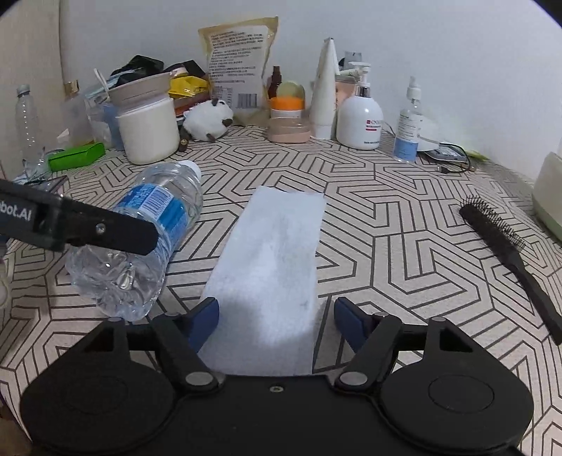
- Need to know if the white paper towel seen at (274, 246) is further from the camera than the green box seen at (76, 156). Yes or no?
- no
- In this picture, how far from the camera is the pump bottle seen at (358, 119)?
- The pump bottle seen at (358, 119) sits about 355 mm away.
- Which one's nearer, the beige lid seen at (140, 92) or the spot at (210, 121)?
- The beige lid seen at (140, 92) is in front.
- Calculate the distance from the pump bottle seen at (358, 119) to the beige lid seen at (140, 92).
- It comes to 322 mm.
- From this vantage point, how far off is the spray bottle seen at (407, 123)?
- It's 316 mm away.
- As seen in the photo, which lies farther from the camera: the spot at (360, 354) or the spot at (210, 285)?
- My answer is the spot at (210, 285).
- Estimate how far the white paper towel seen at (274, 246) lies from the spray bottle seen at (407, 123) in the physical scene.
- Roughly 285 mm in a straight line.
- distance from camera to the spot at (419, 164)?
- Roughly 351 mm.
